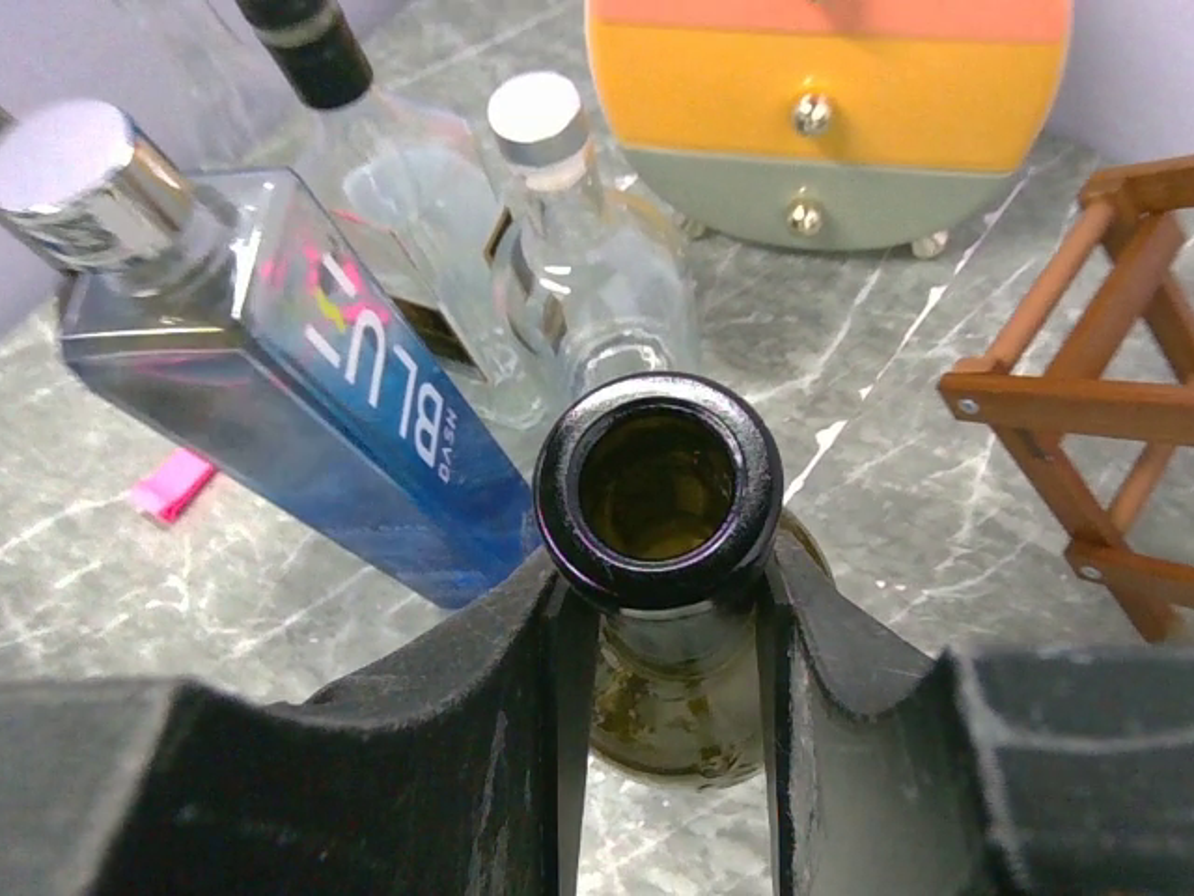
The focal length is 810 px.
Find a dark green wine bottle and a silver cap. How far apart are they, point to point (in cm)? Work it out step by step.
Dark green wine bottle: at (659, 467), depth ~ 11.4 cm
Silver cap: at (83, 182), depth ~ 17.3 cm
Offset across the image ~ 14.2 cm
Depth offset = 17.3 - 11.4 = 5.9 cm
Total distance = sqrt(offset across the image**2 + depth offset**2) = sqrt(14.2**2 + 5.9**2) = 15.4 cm
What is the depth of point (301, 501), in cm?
28.9
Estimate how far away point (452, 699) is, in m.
0.071
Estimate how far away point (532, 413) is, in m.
0.475
